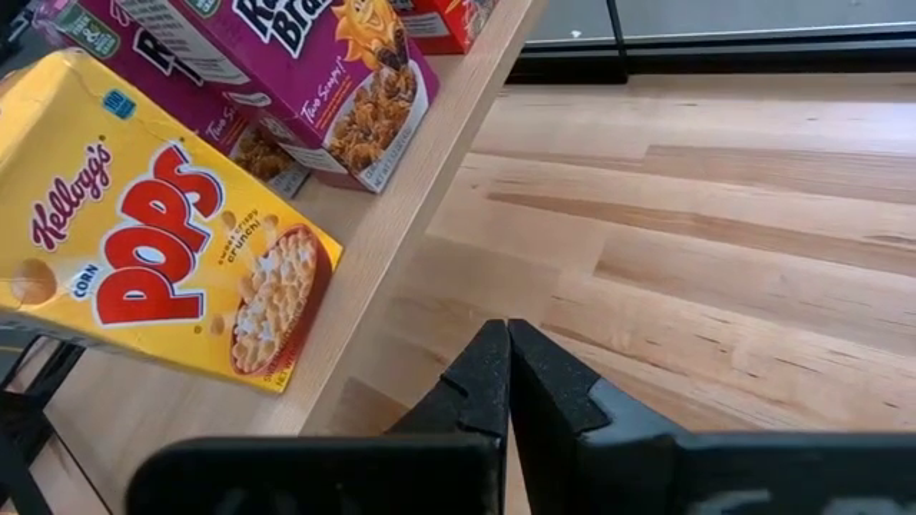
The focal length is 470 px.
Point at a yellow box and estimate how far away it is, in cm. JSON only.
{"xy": [166, 265], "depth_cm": 15.4}
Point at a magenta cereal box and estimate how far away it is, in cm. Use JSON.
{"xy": [317, 65], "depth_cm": 18.8}
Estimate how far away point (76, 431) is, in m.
0.25
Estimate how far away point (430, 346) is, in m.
0.36
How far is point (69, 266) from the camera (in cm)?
13.2
